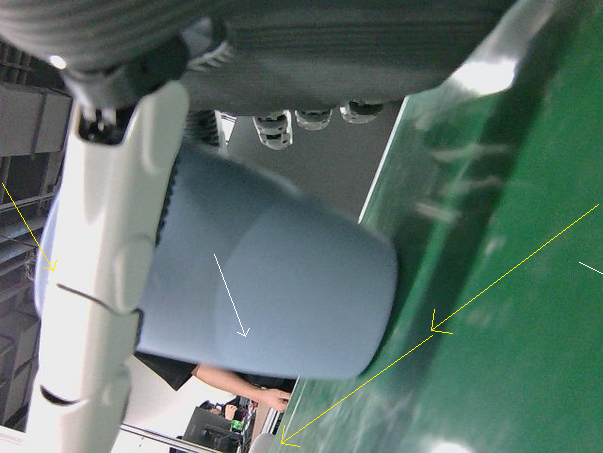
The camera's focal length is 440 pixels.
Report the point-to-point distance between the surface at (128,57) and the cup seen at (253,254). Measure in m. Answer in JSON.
{"answer_m": 0.055}
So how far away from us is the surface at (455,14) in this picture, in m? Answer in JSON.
{"answer_m": 0.072}
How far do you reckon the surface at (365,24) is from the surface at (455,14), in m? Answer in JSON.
{"answer_m": 0.015}
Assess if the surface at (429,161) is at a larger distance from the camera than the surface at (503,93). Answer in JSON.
{"answer": true}
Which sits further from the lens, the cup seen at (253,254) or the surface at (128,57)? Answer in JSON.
{"answer": "cup seen at (253,254)"}
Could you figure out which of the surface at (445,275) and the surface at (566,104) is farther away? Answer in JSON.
{"answer": "surface at (445,275)"}
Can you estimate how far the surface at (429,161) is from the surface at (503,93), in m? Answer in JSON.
{"answer_m": 0.045}
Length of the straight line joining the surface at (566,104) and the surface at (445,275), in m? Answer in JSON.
{"answer_m": 0.038}
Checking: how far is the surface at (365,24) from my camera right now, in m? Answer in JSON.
{"answer_m": 0.072}
